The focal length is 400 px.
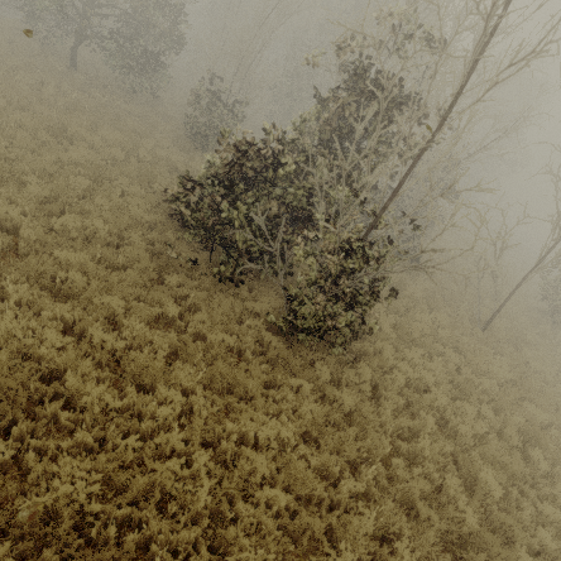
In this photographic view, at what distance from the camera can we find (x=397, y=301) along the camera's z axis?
13.3 metres

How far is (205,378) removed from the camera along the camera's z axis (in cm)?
720

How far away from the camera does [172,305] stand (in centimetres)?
825

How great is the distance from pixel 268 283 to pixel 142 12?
781 inches

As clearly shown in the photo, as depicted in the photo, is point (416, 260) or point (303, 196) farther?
point (416, 260)

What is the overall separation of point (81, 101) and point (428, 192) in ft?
54.4

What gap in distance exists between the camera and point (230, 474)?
5.49 m

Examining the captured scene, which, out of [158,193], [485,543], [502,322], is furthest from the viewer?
[502,322]

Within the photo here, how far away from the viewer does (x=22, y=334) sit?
20.7ft

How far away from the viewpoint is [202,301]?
29.5 ft

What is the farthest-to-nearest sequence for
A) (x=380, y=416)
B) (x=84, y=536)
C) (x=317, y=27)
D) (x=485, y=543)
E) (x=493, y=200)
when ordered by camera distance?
(x=493, y=200) > (x=317, y=27) > (x=380, y=416) > (x=485, y=543) > (x=84, y=536)

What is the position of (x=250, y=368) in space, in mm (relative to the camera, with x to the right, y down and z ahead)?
(-550, 1664, 7495)

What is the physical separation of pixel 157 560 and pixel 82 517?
1.11 metres

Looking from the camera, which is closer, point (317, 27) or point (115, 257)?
point (115, 257)

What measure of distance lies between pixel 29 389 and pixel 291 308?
16.4 ft

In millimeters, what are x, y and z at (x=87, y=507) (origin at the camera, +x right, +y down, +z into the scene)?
(-2133, 2523, 4389)

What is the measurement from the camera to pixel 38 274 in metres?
7.62

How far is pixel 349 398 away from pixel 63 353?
204 inches

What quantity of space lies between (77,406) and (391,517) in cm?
500

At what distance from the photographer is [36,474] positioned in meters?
4.53

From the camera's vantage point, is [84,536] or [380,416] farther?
[380,416]

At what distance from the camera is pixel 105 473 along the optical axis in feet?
16.6
